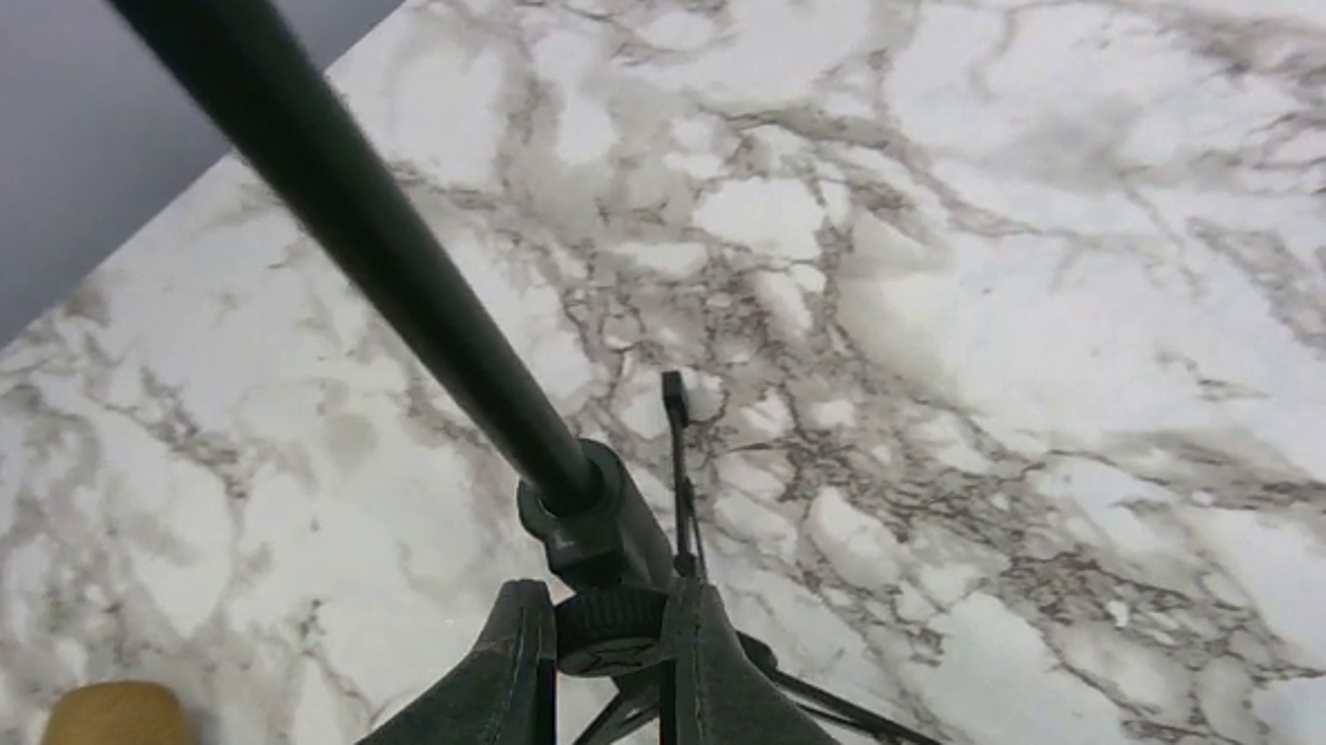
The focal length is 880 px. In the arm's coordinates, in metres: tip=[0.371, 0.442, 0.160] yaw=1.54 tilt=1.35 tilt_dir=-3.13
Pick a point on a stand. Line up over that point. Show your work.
Stand: at (352, 202)
Going straight down, the gripper lands at: (623, 608)
Offset right in the image ≈ -0.005 m
Offset up in the image ≈ 0.010 m
Image right, in the arm's axes = (cos(yaw), sin(yaw)) = (cos(1.54), sin(1.54)) = (0.031, 1.000)
Image up, in the arm's axes = (-sin(yaw), cos(yaw)) = (-1.000, 0.031)
Move = offset right * image right + offset up * image up = -0.005 * (0.031, 1.000) + 0.010 * (-1.000, 0.031) = (-0.010, -0.005) m
Goal = tip + move = (0.371, 0.442) + (-0.010, -0.005) = (0.361, 0.437) m
Length of the move = sqrt((-0.010)^2 + (-0.005)^2) = 0.011 m
Lined up already (within 0.02 m)? 0.011 < 0.02, so yes
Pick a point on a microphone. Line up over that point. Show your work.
Microphone: at (119, 719)
Going straight down, the gripper lands at: (623, 608)
Offset right in the image ≈ -0.195 m
Offset up in the image ≈ 0.016 m (measured in the arm's xy plane; from this camera angle, the point appears below the landing spot)
Image right, in the arm's axes = (cos(yaw), sin(yaw)) = (cos(1.54), sin(1.54)) = (0.031, 1.000)
Image up, in the arm's axes = (-sin(yaw), cos(yaw)) = (-1.000, 0.031)
Move = offset right * image right + offset up * image up = -0.195 * (0.031, 1.000) + 0.016 * (-1.000, 0.031) = (-0.022, -0.195) m
Goal = tip + move = (0.371, 0.442) + (-0.022, -0.195) = (0.349, 0.247) m
Length of the move = sqrt((-0.022)^2 + (-0.195)^2) = 0.196 m
Lined up already (within 0.02 m)? 0.196 >= 0.02, so no
